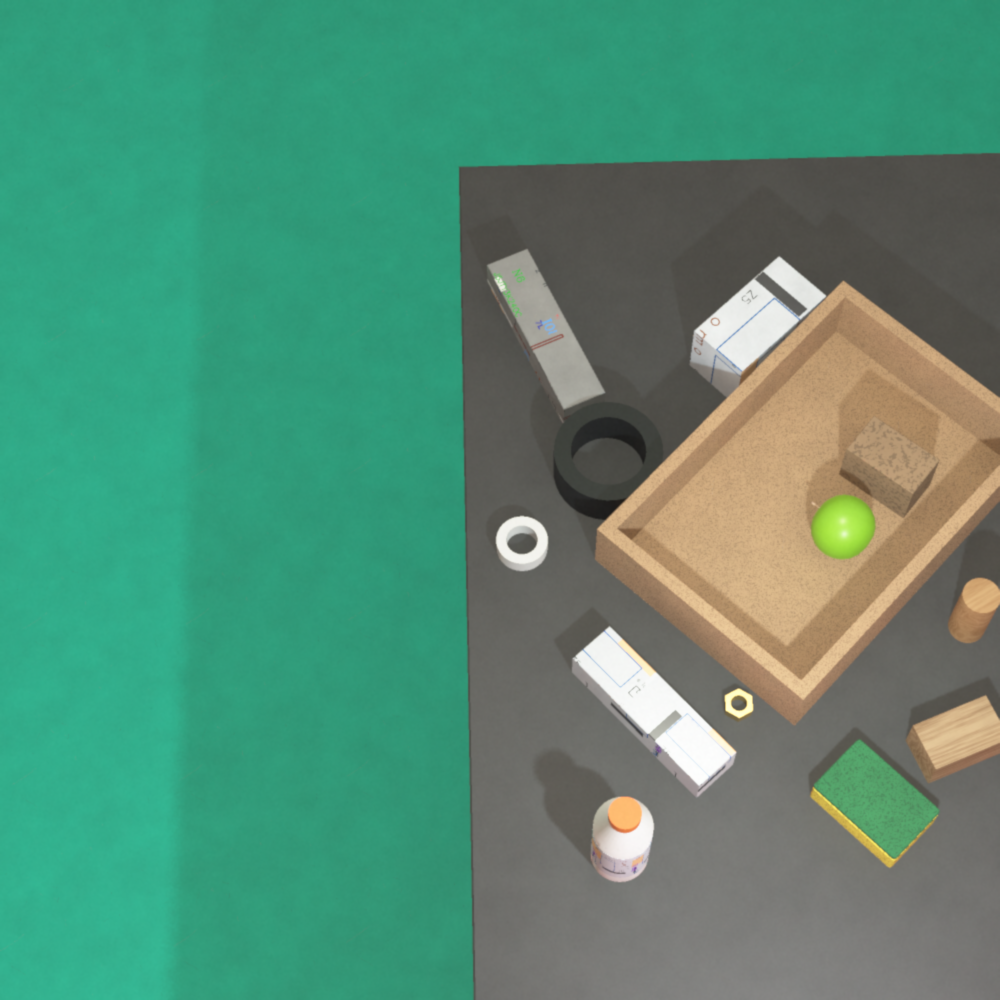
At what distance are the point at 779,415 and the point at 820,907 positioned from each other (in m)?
0.517

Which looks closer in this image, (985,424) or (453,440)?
(985,424)

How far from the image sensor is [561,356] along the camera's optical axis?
224.0 cm

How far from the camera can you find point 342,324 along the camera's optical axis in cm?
305.3

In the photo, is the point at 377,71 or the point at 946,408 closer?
the point at 946,408

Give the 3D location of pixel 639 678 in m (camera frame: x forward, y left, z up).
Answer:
(2.089, -0.134, -0.172)

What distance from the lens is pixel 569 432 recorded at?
219.2 centimetres

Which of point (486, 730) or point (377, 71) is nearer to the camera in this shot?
point (486, 730)

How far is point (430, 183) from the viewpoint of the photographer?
10.333 ft

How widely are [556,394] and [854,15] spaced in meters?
1.306

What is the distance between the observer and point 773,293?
87.65 inches

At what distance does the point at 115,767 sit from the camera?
2783 mm

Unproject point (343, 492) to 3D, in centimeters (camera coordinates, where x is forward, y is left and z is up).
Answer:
(294.3, 21.2, 1.0)

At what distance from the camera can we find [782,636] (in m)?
2.145

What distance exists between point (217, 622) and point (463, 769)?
1.263 feet

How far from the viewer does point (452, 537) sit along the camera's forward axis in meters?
2.913

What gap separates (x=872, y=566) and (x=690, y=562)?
18.2 centimetres
